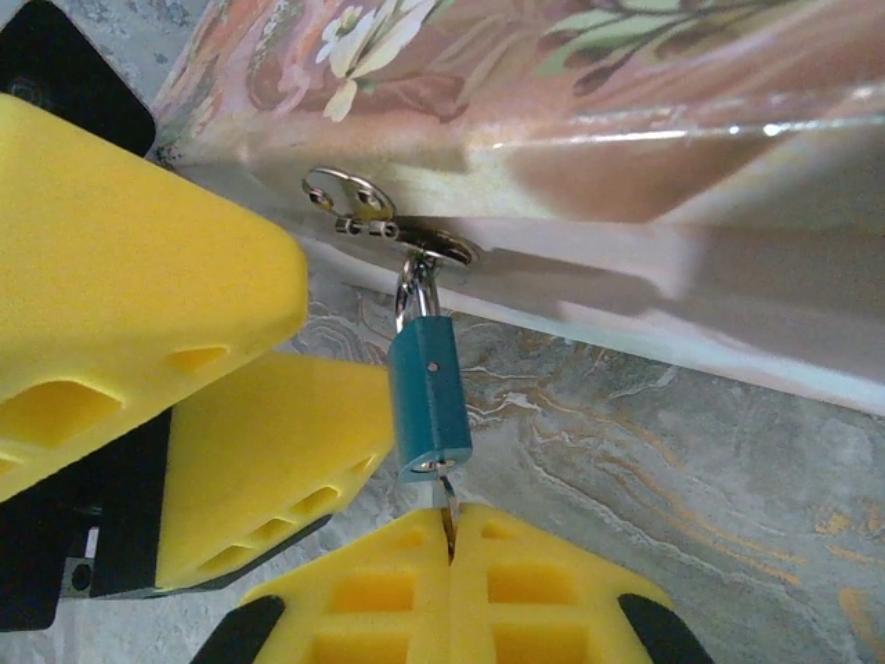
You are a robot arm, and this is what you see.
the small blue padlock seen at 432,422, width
1.2 centimeters.

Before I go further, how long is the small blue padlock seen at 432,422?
4.2 centimeters.

